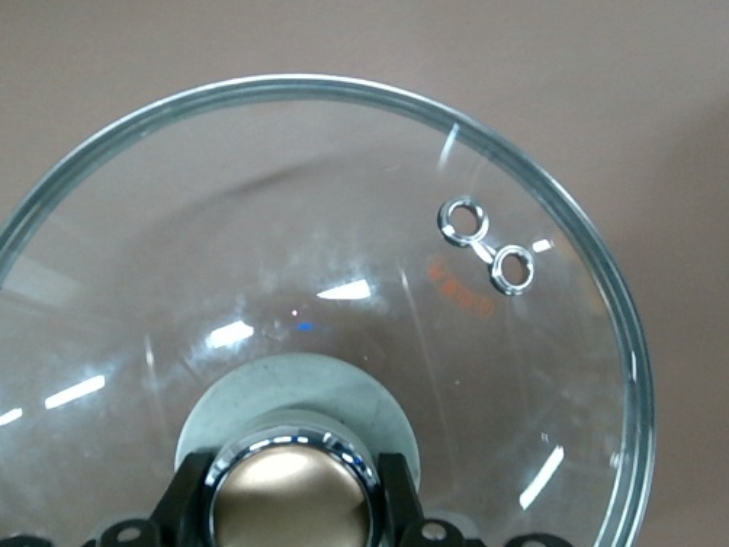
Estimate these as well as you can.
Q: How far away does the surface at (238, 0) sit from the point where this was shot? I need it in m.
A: 0.298 m.
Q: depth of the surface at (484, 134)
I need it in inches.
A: 7.4 in.
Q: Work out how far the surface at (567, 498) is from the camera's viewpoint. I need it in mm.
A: 235 mm.
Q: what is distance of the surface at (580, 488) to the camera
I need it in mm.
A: 233 mm.
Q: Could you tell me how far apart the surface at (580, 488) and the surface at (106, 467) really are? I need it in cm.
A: 19.1 cm.
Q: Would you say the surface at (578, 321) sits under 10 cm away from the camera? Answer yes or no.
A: No.
